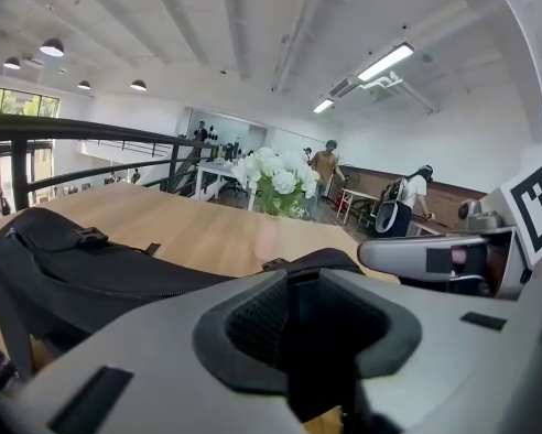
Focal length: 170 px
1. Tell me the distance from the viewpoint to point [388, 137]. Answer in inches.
Approximately 115.5 in.
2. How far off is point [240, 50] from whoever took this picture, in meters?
Looks like 2.823 m.
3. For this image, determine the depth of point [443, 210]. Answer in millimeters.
It's 1817 mm away.
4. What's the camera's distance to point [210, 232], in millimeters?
It's about 529 mm away.
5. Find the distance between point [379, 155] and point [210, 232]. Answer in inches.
Roughly 161.8 in in a straight line.
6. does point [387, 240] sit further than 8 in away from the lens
No.
